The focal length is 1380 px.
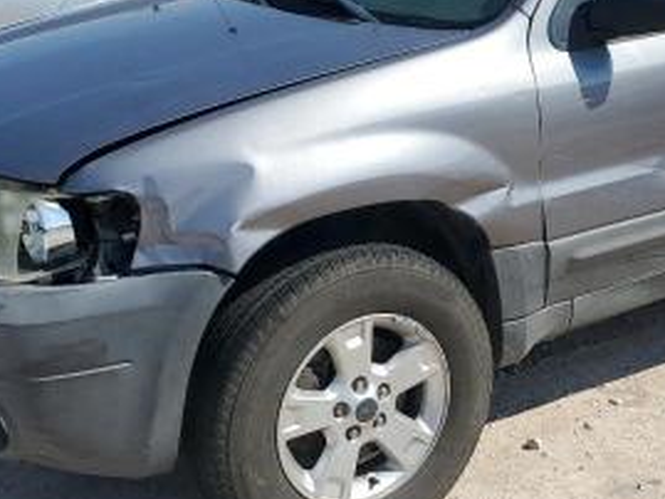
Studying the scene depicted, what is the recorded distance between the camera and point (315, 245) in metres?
3.41

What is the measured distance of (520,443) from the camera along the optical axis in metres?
4.08

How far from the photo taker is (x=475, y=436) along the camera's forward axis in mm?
3625

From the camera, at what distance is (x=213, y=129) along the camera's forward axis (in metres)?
3.19

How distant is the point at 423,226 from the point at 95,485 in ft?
4.02

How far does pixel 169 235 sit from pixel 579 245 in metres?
1.19

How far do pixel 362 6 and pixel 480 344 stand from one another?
3.43 feet

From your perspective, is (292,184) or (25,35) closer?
(292,184)

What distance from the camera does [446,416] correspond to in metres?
3.56

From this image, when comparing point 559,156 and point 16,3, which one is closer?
point 559,156

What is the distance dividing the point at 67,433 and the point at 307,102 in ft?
3.04

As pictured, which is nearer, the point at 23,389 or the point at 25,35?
the point at 23,389

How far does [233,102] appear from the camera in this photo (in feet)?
10.7

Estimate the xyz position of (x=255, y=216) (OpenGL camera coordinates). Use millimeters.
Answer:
(-171, 77, -3163)

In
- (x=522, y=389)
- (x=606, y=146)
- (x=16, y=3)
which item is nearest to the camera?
(x=606, y=146)

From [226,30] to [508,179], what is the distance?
907 mm

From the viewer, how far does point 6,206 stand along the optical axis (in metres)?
3.23

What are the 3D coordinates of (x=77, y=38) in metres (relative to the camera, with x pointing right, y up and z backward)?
(-0.72, 0.60, -3.99)

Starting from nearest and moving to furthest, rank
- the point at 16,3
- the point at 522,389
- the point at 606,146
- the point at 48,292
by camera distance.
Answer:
the point at 48,292 → the point at 606,146 → the point at 522,389 → the point at 16,3

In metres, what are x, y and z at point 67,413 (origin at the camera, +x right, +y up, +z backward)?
(-0.58, -0.36, -3.17)

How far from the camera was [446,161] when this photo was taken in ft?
11.2

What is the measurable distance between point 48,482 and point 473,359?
51.8 inches

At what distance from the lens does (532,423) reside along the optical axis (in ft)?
13.8
